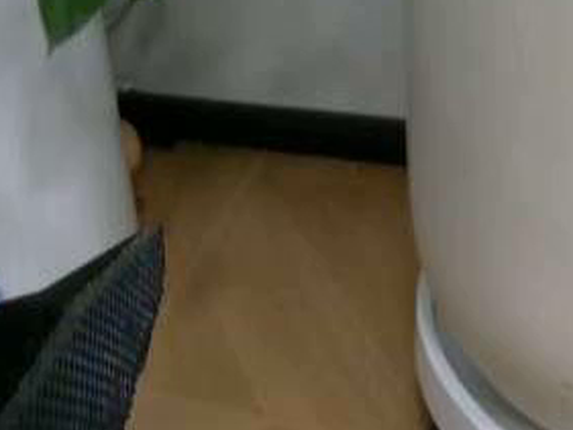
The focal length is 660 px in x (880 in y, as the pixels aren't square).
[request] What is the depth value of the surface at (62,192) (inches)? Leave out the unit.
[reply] 31.7
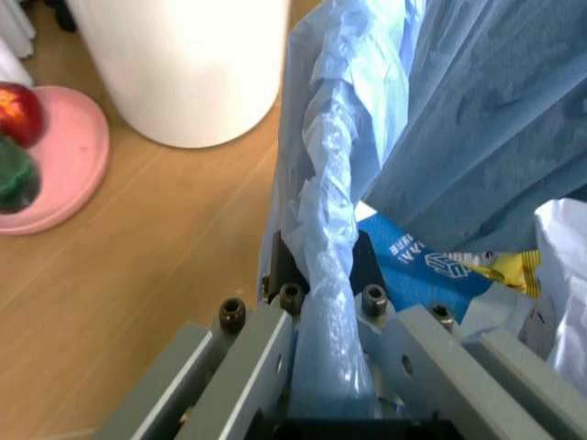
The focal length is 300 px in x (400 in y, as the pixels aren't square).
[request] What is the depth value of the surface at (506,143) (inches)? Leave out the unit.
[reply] 7.4
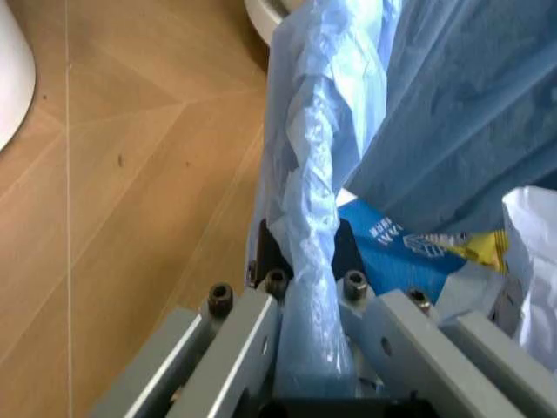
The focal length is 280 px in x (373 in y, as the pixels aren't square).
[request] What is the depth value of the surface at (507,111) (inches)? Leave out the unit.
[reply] 6.9
